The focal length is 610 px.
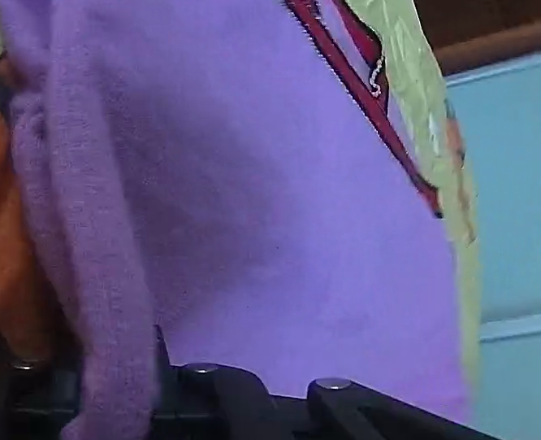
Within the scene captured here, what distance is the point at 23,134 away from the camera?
0.140 m

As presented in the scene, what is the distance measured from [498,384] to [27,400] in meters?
1.045

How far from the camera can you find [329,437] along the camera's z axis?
88 mm

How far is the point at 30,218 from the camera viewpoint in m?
0.140

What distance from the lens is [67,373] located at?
4.03 inches

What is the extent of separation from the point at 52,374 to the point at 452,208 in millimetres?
669

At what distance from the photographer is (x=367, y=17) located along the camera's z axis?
0.513m

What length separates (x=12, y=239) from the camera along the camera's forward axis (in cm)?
13.5

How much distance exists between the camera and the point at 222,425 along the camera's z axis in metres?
0.087

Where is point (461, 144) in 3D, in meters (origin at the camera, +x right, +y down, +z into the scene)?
(0.296, -0.110, 0.892)

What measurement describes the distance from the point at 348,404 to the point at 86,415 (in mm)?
43

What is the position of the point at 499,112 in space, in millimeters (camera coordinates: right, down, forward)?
(587, -257, 1442)

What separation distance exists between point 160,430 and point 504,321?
3.570ft

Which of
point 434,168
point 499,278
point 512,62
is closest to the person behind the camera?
point 434,168

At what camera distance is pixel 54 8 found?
0.487 ft

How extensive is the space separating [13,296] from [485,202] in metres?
1.277

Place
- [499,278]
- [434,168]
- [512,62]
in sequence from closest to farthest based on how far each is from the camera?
[434,168], [499,278], [512,62]

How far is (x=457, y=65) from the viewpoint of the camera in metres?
1.588

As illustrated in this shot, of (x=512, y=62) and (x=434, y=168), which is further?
(x=512, y=62)

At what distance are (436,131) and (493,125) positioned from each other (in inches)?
31.96

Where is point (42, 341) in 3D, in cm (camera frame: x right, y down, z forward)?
(-5.5, 3.0, 13.9)
